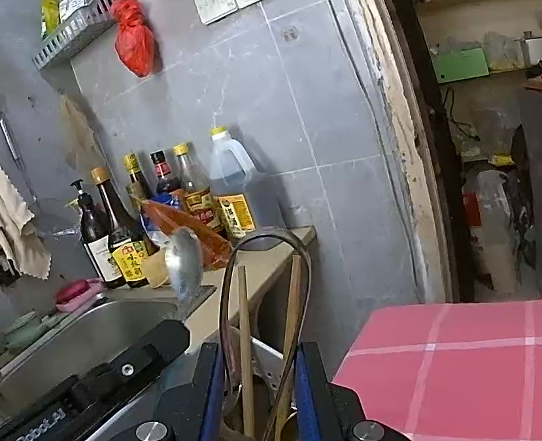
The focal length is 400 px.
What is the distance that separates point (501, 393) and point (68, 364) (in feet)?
2.605

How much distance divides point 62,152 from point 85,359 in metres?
0.521

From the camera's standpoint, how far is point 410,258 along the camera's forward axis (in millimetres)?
762

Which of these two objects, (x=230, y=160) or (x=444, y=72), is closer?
(x=230, y=160)

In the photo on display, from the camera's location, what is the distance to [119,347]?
2.667ft

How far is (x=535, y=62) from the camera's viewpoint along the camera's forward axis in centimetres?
139.4

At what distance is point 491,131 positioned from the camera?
5.437 feet

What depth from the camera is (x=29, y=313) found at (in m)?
0.752

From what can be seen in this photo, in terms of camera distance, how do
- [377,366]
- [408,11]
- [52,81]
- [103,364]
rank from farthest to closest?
[408,11], [52,81], [377,366], [103,364]

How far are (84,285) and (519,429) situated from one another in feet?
2.934

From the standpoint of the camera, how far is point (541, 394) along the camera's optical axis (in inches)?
10.20

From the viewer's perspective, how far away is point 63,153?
92.7cm

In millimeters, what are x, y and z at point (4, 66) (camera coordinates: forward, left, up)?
(786, 649, 399)

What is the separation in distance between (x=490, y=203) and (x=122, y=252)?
135.5 centimetres

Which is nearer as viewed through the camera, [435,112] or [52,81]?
[52,81]

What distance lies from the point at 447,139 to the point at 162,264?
122.2cm

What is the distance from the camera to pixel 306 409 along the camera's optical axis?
3.35 inches

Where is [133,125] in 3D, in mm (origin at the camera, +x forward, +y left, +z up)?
(943, 338, 241)

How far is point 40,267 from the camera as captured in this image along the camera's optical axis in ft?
2.506

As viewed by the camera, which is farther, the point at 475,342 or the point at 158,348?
the point at 475,342

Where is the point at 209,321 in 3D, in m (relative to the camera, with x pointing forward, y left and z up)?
(0.583, 0.091, -0.150)

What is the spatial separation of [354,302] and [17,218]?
746mm

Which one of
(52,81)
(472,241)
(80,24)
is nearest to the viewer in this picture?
(80,24)
